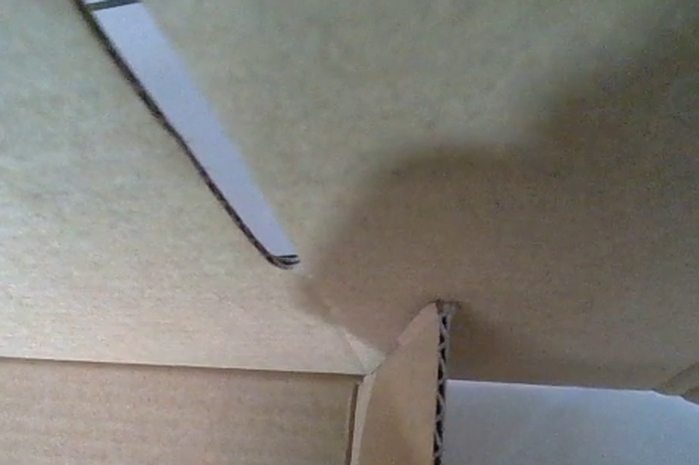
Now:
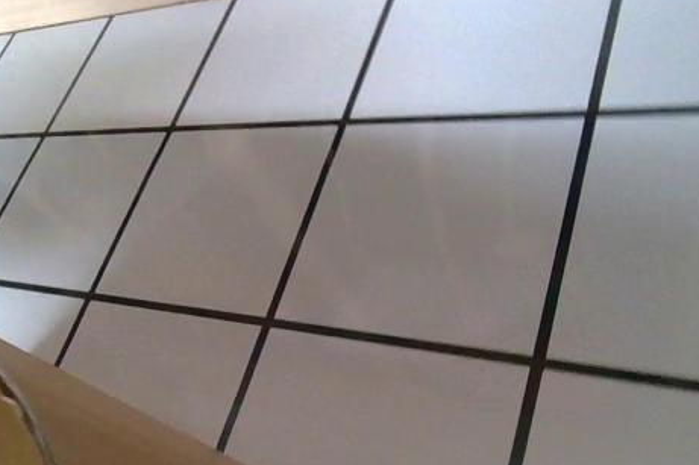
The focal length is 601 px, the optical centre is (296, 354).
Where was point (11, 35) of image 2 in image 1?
out of view
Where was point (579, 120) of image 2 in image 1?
out of view
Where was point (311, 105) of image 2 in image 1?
out of view
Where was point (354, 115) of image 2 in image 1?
out of view
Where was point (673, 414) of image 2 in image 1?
out of view
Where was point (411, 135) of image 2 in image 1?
out of view
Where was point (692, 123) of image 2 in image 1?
out of view
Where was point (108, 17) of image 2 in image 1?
out of view
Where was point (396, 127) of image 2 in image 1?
out of view
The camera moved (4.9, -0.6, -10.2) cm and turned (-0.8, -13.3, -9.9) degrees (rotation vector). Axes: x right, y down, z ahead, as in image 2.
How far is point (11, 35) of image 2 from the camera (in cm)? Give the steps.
Match in image 1: out of view, so can't triangulate
Depth ≈ 43.5 cm
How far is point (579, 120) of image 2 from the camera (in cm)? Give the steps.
Match in image 1: out of view, so can't triangulate
Depth ≈ 21.6 cm
